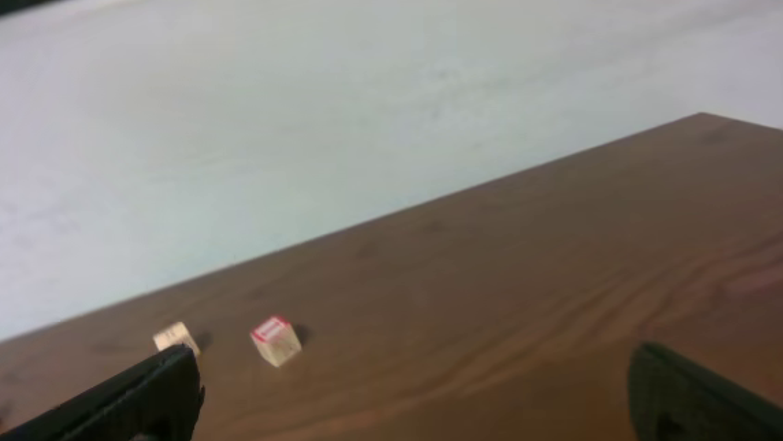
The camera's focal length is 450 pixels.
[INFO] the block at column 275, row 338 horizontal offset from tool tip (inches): 5 left
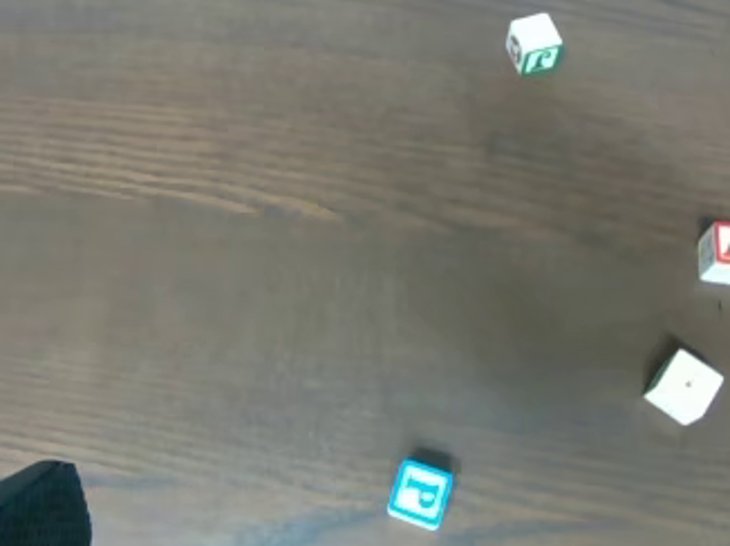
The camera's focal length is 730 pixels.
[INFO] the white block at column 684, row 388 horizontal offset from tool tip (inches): 6 right
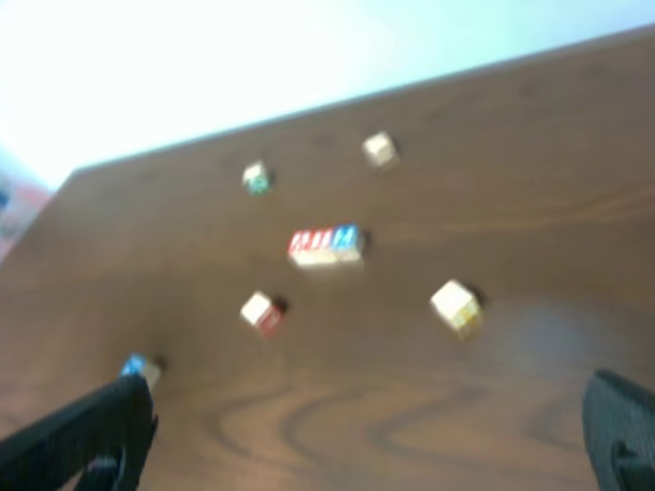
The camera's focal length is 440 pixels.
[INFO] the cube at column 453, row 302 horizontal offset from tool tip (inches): 3 right
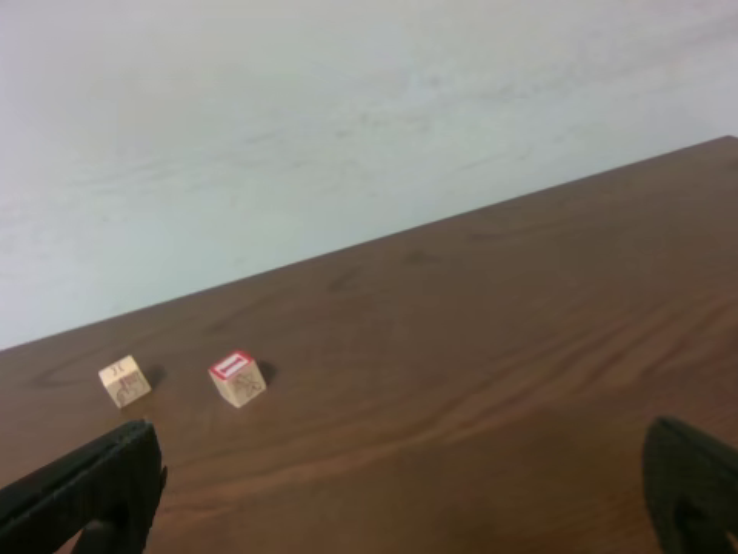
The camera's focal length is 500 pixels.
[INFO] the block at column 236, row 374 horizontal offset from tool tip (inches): 5 left
